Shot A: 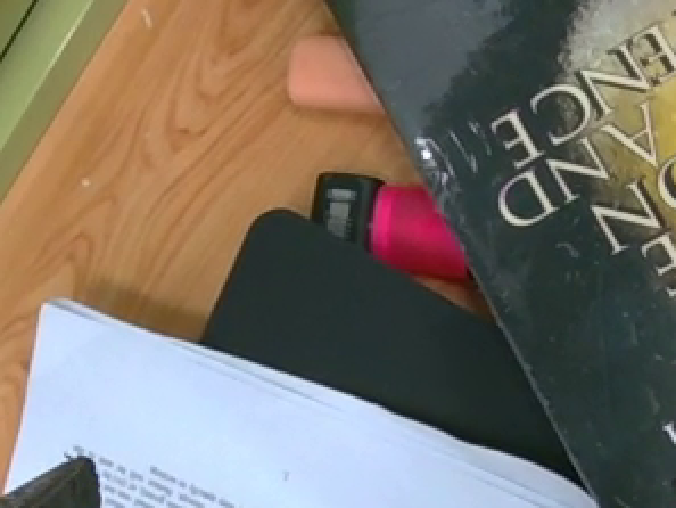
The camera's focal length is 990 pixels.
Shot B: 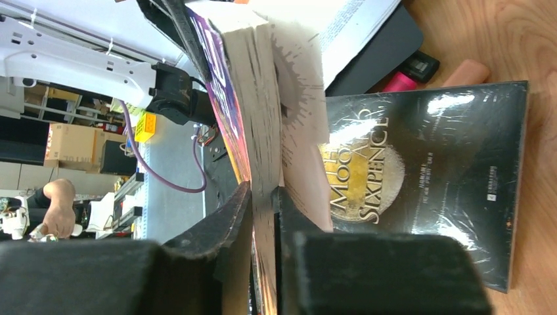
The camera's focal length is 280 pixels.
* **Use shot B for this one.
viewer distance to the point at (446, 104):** 22.7 centimetres
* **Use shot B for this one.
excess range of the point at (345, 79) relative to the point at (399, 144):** 7.1 centimetres
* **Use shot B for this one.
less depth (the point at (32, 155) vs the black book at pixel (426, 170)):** the black book at pixel (426, 170)
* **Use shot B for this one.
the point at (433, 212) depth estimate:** 23.0 centimetres
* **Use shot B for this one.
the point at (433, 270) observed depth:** 3.2 centimetres
